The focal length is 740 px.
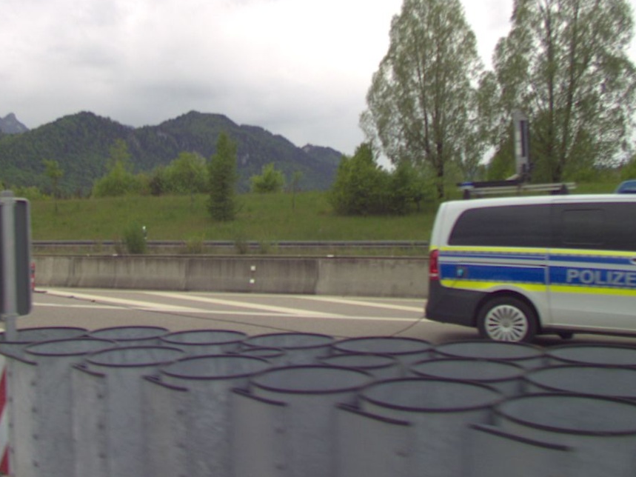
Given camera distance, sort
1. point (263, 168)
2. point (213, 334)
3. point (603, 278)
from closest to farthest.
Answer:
point (603, 278) → point (213, 334) → point (263, 168)

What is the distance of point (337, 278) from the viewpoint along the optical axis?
1740 centimetres

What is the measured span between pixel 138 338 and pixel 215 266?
8.26m

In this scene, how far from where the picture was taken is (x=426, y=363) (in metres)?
8.62

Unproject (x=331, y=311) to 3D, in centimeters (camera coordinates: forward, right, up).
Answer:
(1425, 22, -135)

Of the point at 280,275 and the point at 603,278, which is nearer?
the point at 603,278

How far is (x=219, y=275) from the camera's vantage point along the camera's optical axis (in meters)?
18.3

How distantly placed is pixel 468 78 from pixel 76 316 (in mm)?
39253

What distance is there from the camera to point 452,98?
147 ft

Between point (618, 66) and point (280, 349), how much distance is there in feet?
113

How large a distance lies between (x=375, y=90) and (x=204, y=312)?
36.9 metres

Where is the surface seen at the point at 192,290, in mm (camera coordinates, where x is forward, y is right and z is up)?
(18287, -3146, -1278)

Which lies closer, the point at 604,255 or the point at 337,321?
the point at 604,255

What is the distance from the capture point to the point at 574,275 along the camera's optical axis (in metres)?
9.14

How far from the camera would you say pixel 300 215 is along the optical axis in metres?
46.3

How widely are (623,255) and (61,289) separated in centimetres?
1486

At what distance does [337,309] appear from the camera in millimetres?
14560

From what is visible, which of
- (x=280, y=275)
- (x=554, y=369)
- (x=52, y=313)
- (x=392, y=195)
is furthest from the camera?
(x=392, y=195)

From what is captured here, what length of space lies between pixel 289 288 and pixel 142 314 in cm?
505

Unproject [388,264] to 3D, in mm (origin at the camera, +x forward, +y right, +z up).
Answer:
(17100, 1526, -568)

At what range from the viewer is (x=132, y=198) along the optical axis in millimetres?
59739

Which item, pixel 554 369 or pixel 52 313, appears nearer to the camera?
pixel 554 369

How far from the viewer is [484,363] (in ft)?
28.6
